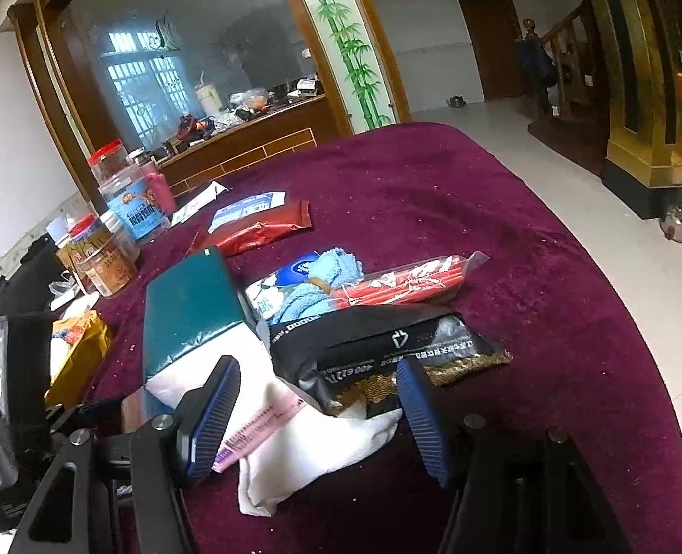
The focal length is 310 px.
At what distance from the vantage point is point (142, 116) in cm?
118.7

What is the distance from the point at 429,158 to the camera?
0.412 m

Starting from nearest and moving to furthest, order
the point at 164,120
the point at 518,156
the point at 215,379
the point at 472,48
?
the point at 215,379
the point at 164,120
the point at 518,156
the point at 472,48

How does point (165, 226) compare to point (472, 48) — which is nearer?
point (165, 226)

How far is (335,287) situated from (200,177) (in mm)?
1244

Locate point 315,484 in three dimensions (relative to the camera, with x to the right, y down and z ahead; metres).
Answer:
(-0.011, 0.109, 0.132)

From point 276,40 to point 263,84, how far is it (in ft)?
0.701

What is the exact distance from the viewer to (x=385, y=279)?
0.174 metres

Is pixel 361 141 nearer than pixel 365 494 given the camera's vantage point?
No

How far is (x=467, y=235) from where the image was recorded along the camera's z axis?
254mm

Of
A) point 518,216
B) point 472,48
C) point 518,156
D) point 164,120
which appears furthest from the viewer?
point 472,48

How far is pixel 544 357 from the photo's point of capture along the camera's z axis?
0.473ft

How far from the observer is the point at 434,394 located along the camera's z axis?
8.7cm

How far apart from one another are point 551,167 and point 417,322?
231.6 cm

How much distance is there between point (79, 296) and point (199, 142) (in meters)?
0.899

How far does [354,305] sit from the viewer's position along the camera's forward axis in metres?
0.166

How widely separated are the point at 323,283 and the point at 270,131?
1.082 m

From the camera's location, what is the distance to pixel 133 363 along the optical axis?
0.251 m

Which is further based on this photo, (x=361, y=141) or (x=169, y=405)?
(x=361, y=141)

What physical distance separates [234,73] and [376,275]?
1341mm

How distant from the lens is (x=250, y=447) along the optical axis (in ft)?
0.448

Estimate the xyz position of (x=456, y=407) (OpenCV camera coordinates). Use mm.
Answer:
(35, 39, 80)

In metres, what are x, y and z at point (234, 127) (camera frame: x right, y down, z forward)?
(-0.416, -0.599, 1.053)
